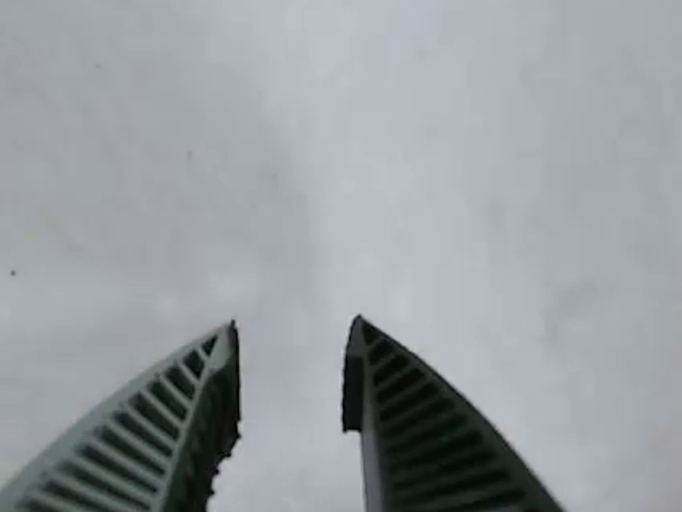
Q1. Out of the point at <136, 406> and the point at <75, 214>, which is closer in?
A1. The point at <136, 406>.

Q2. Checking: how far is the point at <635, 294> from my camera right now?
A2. Approx. 15 centimeters.

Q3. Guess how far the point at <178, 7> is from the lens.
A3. Approx. 12 centimeters.

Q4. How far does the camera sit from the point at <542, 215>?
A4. Approx. 14 centimeters.

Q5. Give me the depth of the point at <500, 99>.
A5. Approx. 13 centimeters.

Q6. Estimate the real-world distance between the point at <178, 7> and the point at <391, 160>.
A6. Approx. 5 centimeters.

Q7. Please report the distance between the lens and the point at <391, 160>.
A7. Approx. 13 centimeters.

